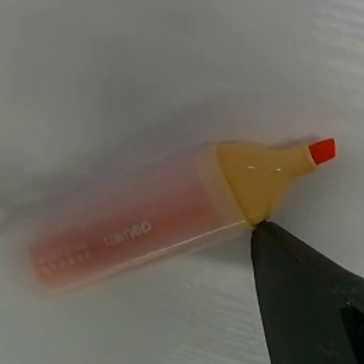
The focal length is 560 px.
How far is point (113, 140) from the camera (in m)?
0.153
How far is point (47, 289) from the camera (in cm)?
17.5
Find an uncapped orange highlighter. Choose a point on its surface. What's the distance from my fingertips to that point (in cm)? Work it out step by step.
Where the fingertips would meet: pixel (118, 238), depth ~ 14.9 cm
Uncapped orange highlighter: pixel (144, 220), depth ~ 15.2 cm
Forward = object depth - fingertip depth = 15.2 - 14.9 = 0.3 cm
Right of the fingertips ~ 0.7 cm
Down from the fingertips ~ -0.4 cm
Distance = sqrt(forward**2 + right**2 + down**2) = sqrt(0.3**2 + 0.7**2 + (-0.4)**2) = 0.9 cm
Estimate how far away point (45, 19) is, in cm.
14.6
